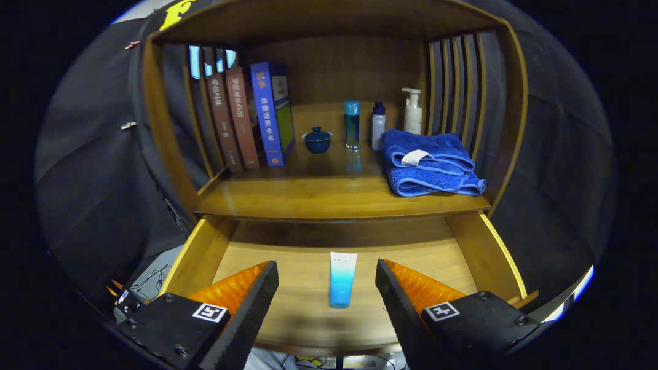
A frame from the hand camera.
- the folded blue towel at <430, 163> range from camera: 30.8 cm
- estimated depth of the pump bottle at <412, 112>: 44.1 cm
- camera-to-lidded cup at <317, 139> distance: 47.8 cm
